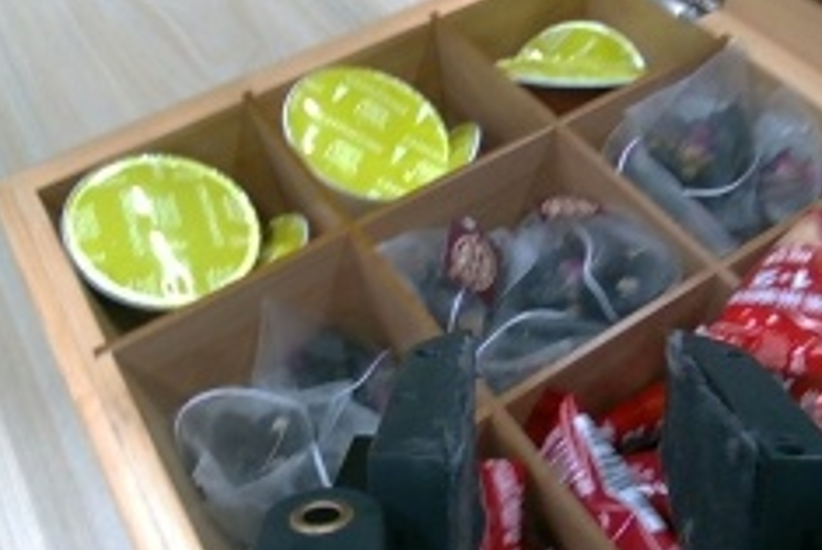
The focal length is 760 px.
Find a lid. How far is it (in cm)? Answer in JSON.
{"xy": [159, 225], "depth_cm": 22.0}
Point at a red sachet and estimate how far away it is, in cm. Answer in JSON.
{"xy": [781, 324], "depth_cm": 16.2}
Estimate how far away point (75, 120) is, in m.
0.351
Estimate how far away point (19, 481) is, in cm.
24.9
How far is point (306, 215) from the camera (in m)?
0.237
